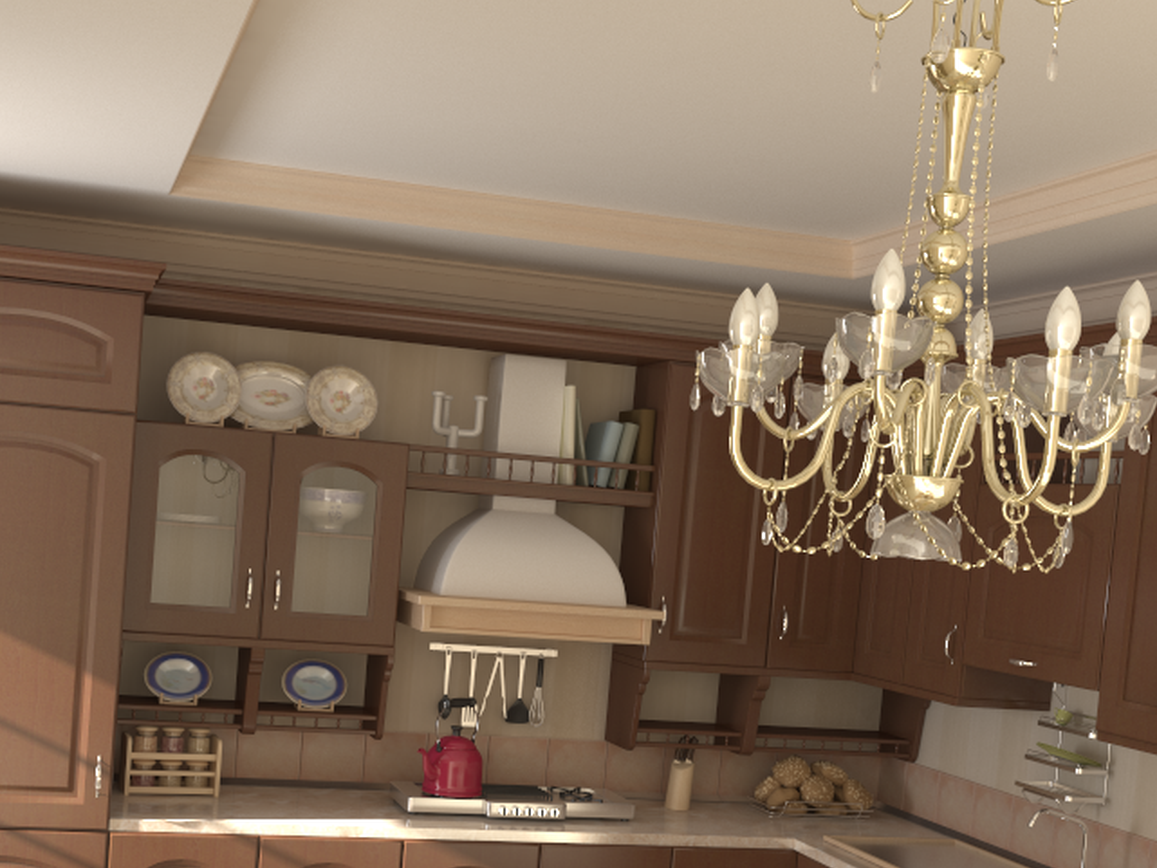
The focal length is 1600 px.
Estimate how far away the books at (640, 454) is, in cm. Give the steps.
Opposite edges: (638, 408), (638, 491)
Real span: about 26.2 cm
Span in the image = 491 - 408 = 83 px
Distance from the camera = focal length * real span / span in the image = 1600 * 26.2 / 83 = 505.1 cm
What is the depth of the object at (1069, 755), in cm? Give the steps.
Opposite edges: (1036, 745), (1100, 766)
Real span: about 18.5 cm
Span in the image = sqrt((1100 - 1036)^2 + (766 - 745)^2) = 67 px
Distance from the camera = focal length * real span / span in the image = 1600 * 18.5 / 67 = 441.8 cm
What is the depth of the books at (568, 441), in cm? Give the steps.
Opposite edges: (569, 384), (566, 485)
Real span: about 31.4 cm
Span in the image = sqrt((569 - 566)^2 + (485 - 384)^2) = 101 px
Distance from the camera = focal length * real span / span in the image = 1600 * 31.4 / 101 = 497.4 cm
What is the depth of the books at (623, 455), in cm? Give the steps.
Opposite edges: (631, 421), (616, 489)
Real span: about 21.8 cm
Span in the image = sqrt((631 - 616)^2 + (489 - 421)^2) = 70 px
Distance from the camera = focal length * real span / span in the image = 1600 * 21.8 / 70 = 498.3 cm
